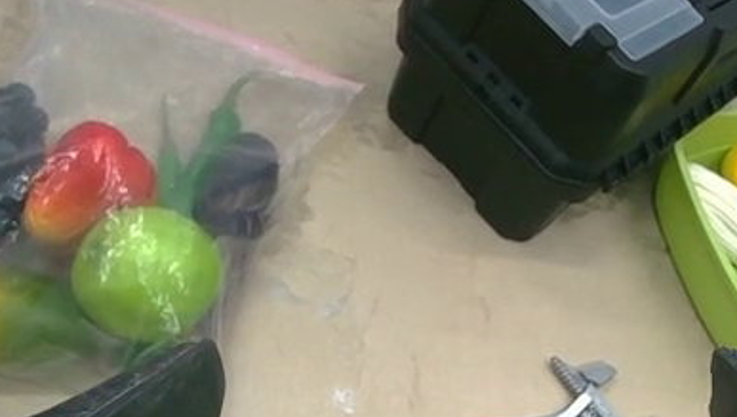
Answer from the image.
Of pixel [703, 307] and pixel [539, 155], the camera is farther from pixel [703, 307].
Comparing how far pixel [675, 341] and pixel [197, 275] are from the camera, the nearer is pixel [197, 275].
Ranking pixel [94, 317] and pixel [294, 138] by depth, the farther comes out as pixel [294, 138].
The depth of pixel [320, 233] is 63.7 centimeters.
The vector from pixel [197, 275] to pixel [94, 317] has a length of 5.9 centimeters.
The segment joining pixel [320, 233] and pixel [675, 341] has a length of 31.2 centimeters.
